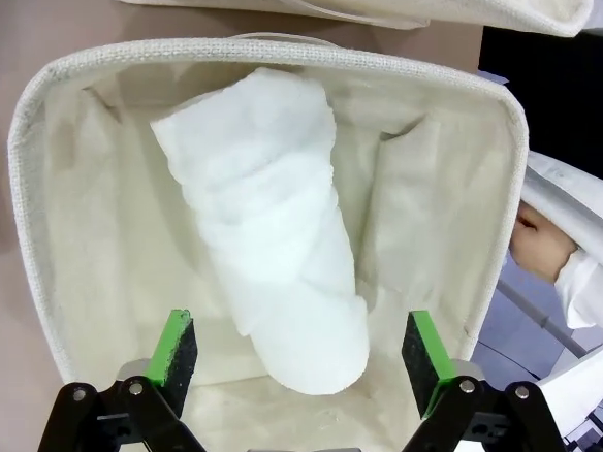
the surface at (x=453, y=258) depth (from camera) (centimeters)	22
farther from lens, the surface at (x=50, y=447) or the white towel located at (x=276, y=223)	white towel located at (x=276, y=223)
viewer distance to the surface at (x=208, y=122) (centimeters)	14
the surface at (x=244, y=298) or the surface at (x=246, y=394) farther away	surface at (x=246, y=394)
